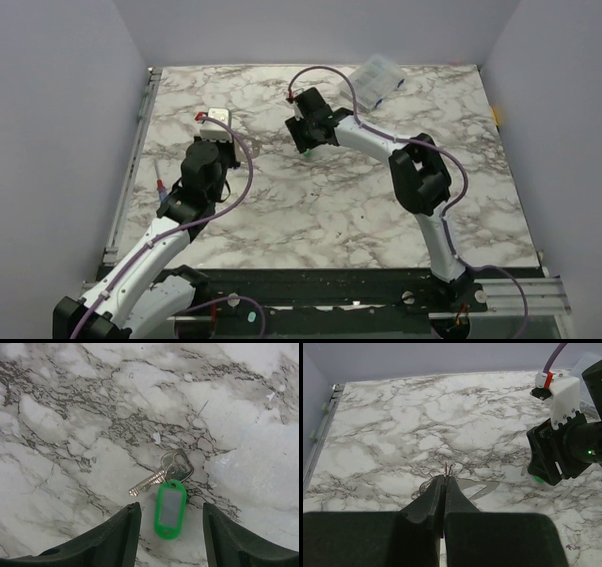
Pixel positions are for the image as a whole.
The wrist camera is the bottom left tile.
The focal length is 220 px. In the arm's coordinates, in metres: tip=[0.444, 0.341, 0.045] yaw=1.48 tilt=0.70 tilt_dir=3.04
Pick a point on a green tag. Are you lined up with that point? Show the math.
Green tag: at (170, 508)
Going straight down, the gripper lands at: (171, 501)
Gap right in the image ≈ -0.001 m
Gap up in the image ≈ -0.005 m
Image right, in the arm's axes = (cos(yaw), sin(yaw)) = (cos(1.48), sin(1.48)) = (0.091, 0.996)
Image up, in the arm's axes = (-sin(yaw), cos(yaw)) = (-0.996, 0.091)
Move = gap right * image right + gap up * image up = -0.001 * (0.091, 0.996) + (-0.005) * (-0.996, 0.091) = (0.005, -0.001) m
Goal = tip + move = (0.444, 0.341) + (0.005, -0.001) = (0.449, 0.340) m
Distance to move = sqrt(0.005^2 + (-0.001)^2) = 0.005 m
Lined up (within 0.02 m)? 0.005 < 0.02, so yes
